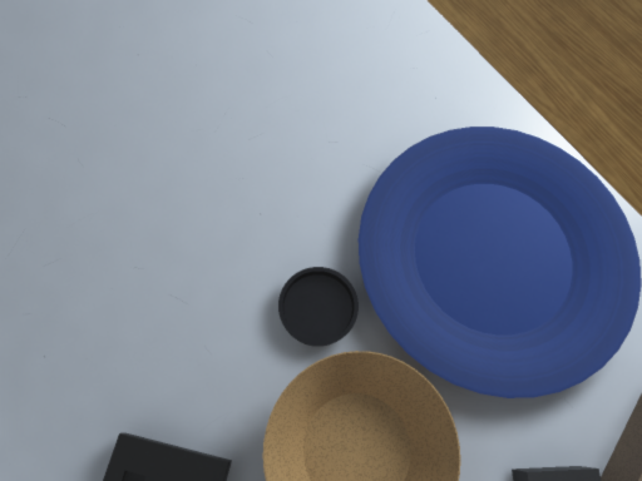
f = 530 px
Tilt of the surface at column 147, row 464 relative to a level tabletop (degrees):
0°
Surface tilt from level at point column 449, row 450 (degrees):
51°
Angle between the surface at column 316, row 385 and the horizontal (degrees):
50°
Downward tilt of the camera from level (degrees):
70°
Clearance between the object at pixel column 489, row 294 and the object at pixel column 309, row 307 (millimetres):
10 millimetres
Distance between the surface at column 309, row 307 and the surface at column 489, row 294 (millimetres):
158 millimetres
